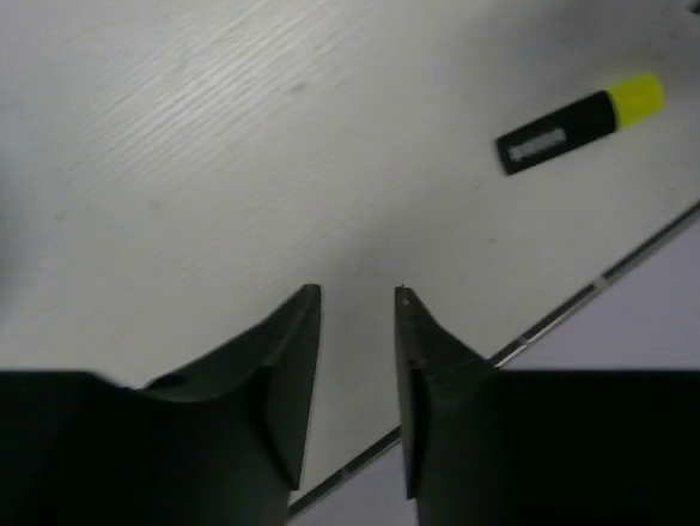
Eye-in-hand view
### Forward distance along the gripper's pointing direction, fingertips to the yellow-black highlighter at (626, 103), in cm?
Ignoring sideways offset, the yellow-black highlighter at (626, 103) is ahead of the fingertips along the approach axis by 16.0 cm.

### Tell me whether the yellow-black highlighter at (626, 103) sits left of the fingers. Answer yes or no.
No.

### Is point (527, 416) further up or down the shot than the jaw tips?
In the shot, point (527, 416) appears further down.

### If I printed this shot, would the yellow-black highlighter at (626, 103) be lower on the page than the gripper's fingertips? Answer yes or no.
No.

